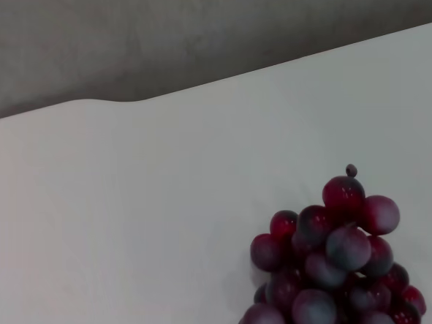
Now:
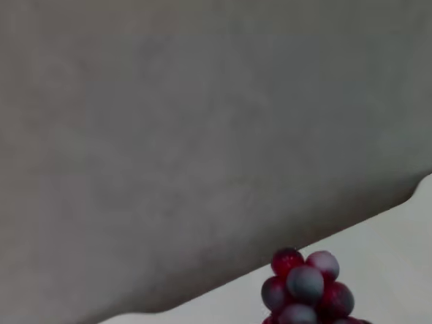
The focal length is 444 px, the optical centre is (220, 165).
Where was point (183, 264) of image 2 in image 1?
[164, 50]
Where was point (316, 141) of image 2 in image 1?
out of view
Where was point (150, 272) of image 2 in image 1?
[120, 51]
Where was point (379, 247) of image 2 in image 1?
[418, 58]
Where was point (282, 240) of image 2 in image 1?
[293, 47]
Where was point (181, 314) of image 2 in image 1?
[156, 106]
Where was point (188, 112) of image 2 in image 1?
out of view
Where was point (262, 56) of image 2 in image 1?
out of view
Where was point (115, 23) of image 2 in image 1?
out of view
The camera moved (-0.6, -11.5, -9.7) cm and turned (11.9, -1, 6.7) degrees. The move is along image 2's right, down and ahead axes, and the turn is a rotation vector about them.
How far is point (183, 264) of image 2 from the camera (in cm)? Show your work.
In image 1: (164, 50)
Lens distortion: small
Corrected for the turn = (164, 50) rotated by (-11.9, 1, -6.7) degrees = (166, 151)
Shift in y = 151 − 264 = -113 px
Pixels from centre = 151 − 165 = -14 px
Depth = (focal length × move down − pixels from centre × move ahead) / shift = (444 × (-11.5) − (-14) × (-9.7)) / (-113) = (-5106 − 135.8) / (-113) = -5241.8 / (-113) = 46.4 cm
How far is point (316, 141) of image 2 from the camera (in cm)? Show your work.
In image 1: out of view, so can't triangulate
Depth by eye ≈ 43.9 cm
